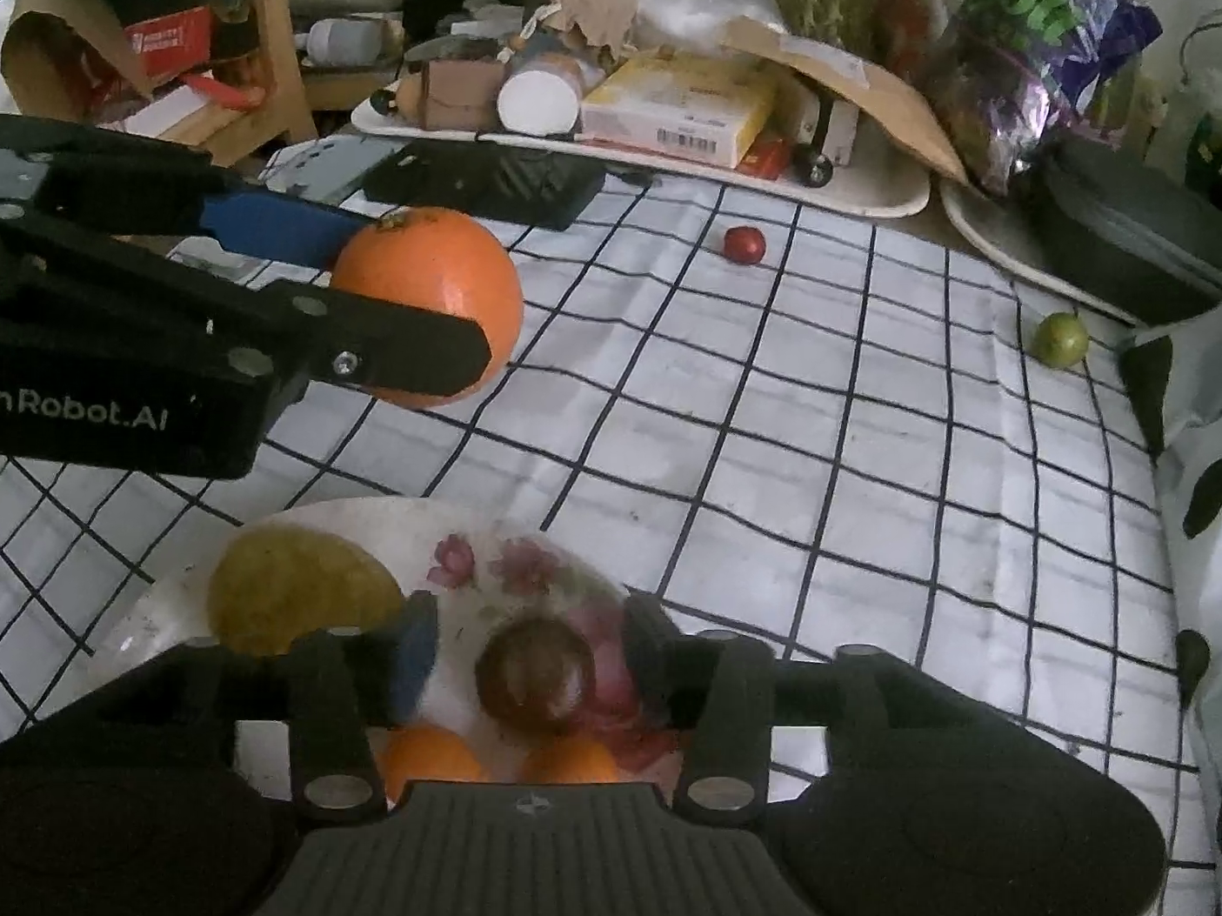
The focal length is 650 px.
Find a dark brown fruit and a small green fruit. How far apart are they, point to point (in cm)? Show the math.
Dark brown fruit: at (534, 676), depth ≈ 16.5 cm
Small green fruit: at (1060, 339), depth ≈ 23.9 cm
Offset in the image plane ≈ 28.3 cm
Depth offset = 23.9 - 16.5 = 7.4 cm
Straight-line distance = sqrt(offset in the image plane^2 + depth offset^2) = sqrt(28.3^2 + 7.4^2) = 29.3 cm
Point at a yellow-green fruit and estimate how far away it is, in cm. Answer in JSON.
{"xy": [301, 591], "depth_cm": 15.5}
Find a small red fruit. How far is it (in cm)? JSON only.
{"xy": [745, 243], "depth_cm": 30.5}
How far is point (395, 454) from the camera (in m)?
0.254
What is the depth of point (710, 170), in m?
0.349
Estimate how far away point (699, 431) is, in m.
0.247
